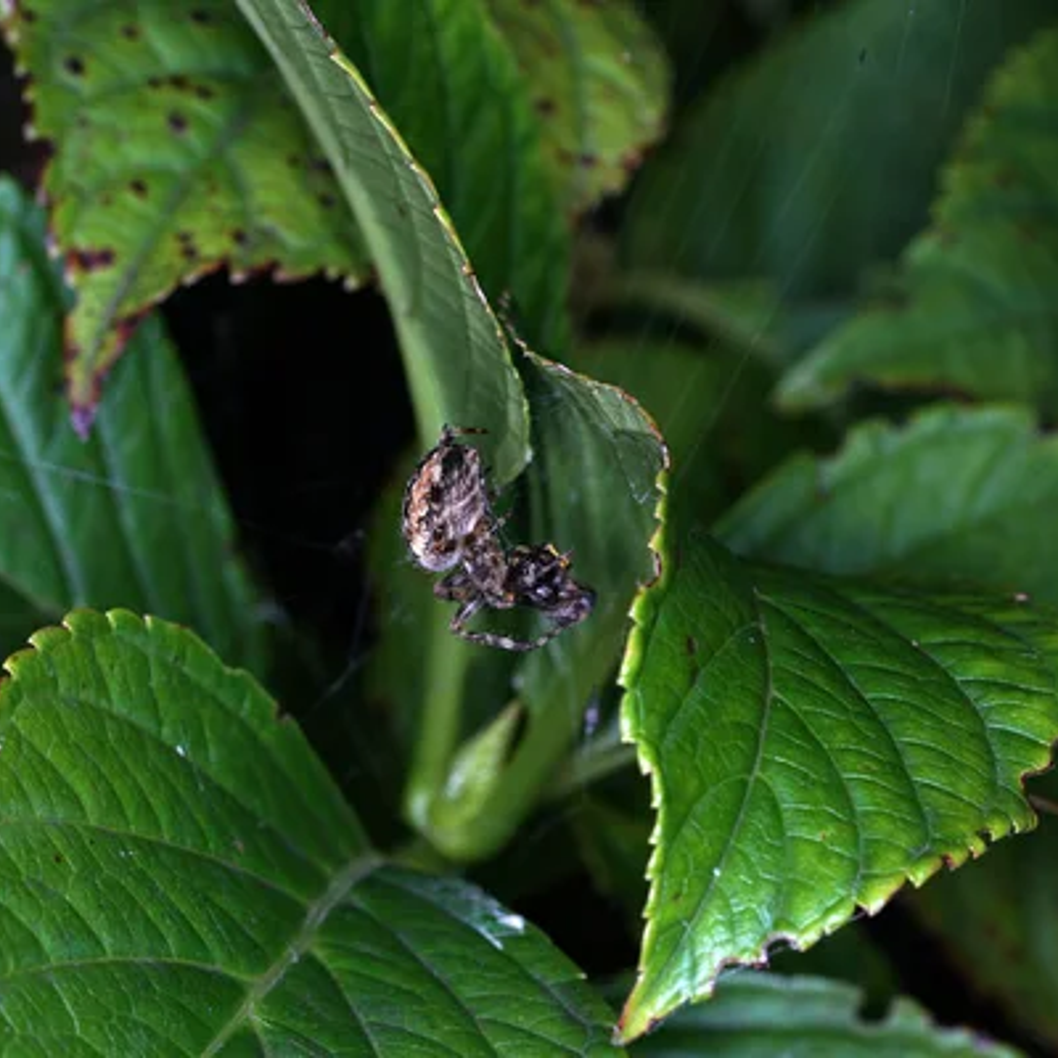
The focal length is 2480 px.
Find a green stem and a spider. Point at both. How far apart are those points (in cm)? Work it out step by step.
Green stem: pixel (437, 728), depth ≈ 22.6 cm
Spider: pixel (477, 548), depth ≈ 21.1 cm
Difference in the image plane ≈ 1.7 cm
Depth difference = 22.6 - 21.1 = 1.5 cm
Straight-line distance = √(difference in the image plane² + depth difference²) = √(1.7² + 1.5²) = 2.3 cm
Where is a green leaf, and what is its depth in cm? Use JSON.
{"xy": [823, 752], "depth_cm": 18.3}
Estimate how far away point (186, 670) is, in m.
0.201
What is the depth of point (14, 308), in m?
0.236
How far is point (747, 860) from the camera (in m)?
0.177
